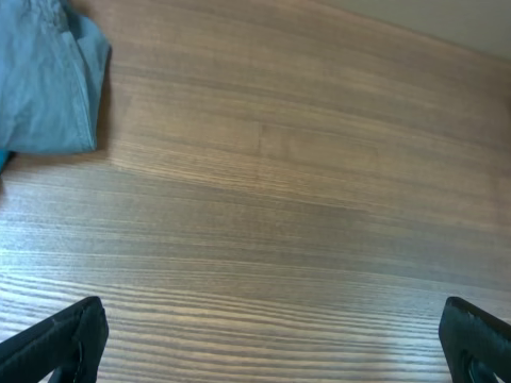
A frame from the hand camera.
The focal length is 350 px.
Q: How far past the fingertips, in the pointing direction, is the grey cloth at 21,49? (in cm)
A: about 27.3cm
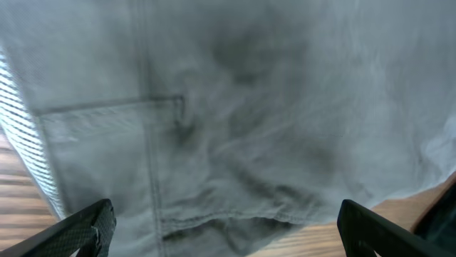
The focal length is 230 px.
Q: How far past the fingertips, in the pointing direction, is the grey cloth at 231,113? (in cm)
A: about 3.4cm
